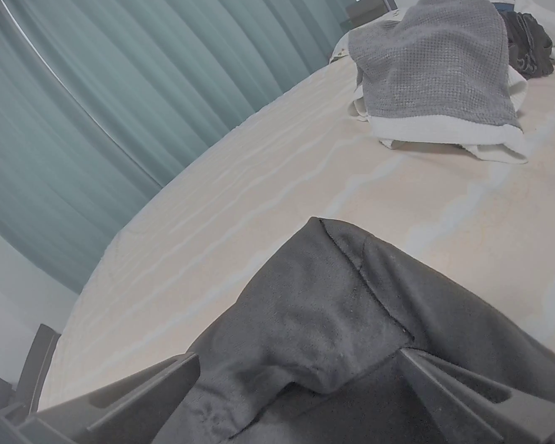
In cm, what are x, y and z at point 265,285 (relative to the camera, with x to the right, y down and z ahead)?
(-0.8, 4.2, 13.8)

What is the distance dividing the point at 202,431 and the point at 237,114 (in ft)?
4.726

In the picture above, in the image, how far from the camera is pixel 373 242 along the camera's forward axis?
0.372ft

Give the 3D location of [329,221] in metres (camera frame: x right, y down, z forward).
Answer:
(0.036, -0.001, 0.150)

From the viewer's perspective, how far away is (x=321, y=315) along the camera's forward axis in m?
0.102

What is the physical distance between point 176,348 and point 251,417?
12.4 cm

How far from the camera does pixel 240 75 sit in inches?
45.58

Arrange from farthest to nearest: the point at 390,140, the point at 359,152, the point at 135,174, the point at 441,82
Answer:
the point at 135,174 → the point at 359,152 → the point at 390,140 → the point at 441,82

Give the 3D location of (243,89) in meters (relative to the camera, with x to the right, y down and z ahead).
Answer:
(-0.212, -0.794, 1.204)

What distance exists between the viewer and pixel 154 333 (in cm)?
20.8

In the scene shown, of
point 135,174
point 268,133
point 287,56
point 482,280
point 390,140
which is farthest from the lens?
point 135,174

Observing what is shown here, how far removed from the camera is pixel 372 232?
0.137 metres

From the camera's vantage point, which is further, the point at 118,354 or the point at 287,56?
the point at 287,56

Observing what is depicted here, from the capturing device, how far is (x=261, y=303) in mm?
129

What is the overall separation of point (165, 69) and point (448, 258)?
1506mm

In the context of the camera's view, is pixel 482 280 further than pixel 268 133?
No

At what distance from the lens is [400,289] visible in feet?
0.290

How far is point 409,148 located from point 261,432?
23.8cm

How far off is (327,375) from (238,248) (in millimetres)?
158

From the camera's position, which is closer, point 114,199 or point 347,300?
point 347,300

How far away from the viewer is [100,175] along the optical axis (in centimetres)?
127.4

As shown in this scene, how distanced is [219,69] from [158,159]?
67.3 cm

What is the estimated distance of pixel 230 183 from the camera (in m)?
0.386
